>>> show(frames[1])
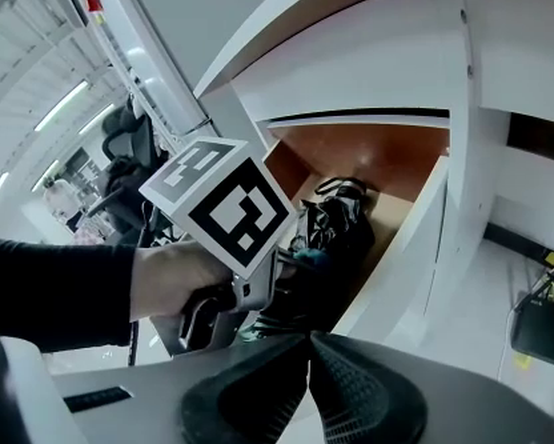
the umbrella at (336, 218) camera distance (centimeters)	22
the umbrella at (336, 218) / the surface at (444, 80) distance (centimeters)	17
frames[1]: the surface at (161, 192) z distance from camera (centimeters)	12
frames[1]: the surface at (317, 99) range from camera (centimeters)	18
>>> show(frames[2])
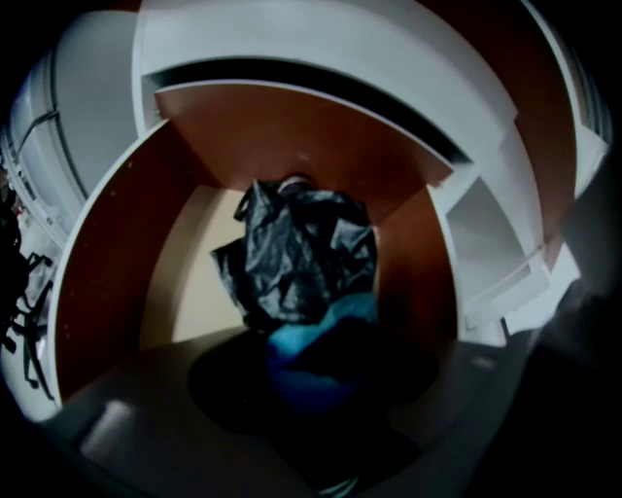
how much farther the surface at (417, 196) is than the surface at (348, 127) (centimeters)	4
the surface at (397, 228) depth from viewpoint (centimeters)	16
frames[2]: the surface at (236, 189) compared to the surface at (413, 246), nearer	surface at (413, 246)
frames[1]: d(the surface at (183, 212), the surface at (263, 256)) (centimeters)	6
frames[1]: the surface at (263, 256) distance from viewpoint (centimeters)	14
